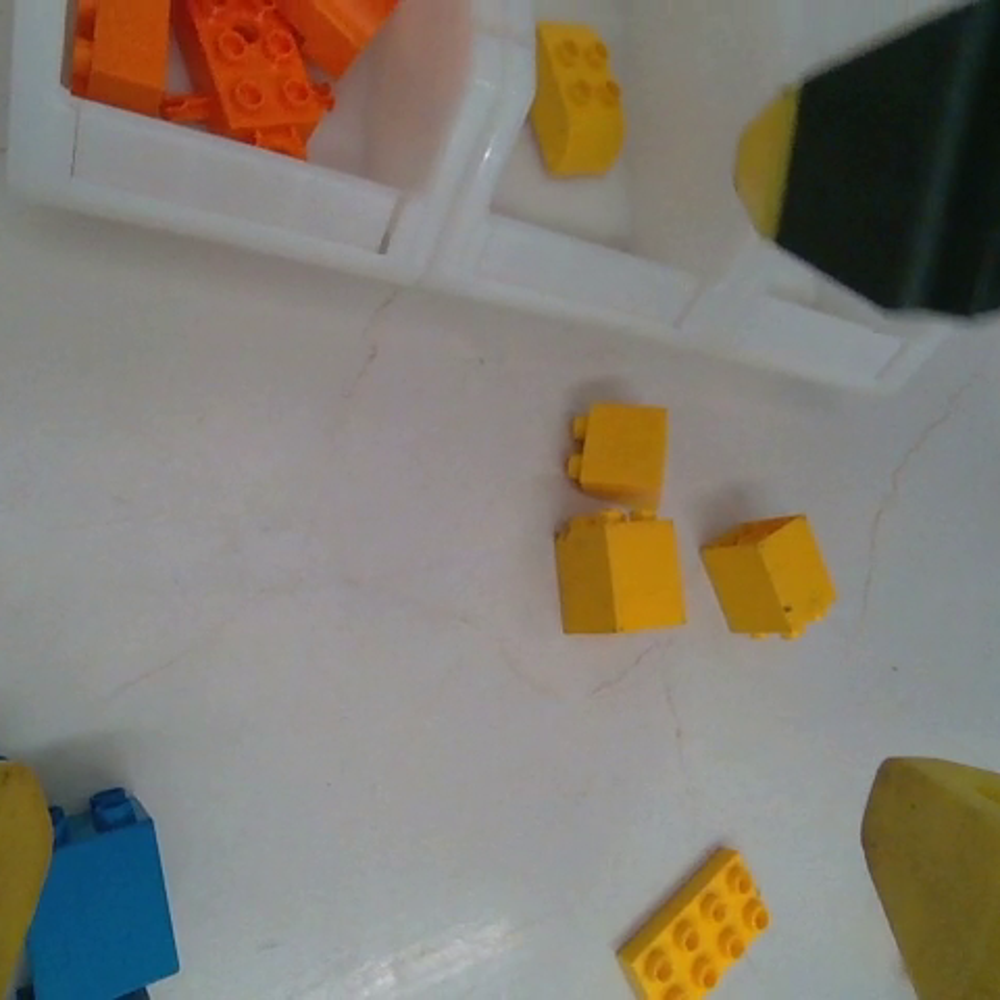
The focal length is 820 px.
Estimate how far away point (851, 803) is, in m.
0.36
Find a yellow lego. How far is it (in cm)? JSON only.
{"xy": [686, 946], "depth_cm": 29.9}
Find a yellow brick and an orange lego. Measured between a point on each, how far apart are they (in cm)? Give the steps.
Yellow brick: at (765, 567), depth ≈ 31.7 cm
Orange lego: at (121, 40), depth ≈ 22.5 cm
Gap in the image plane ≈ 26.4 cm
Depth gap = 31.7 - 22.5 = 9.2 cm
Distance = √(gap in the image plane² + depth gap²) = √(26.4² + 9.2²) = 28.0 cm
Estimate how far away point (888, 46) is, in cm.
16.2
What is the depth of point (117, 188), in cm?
21.9
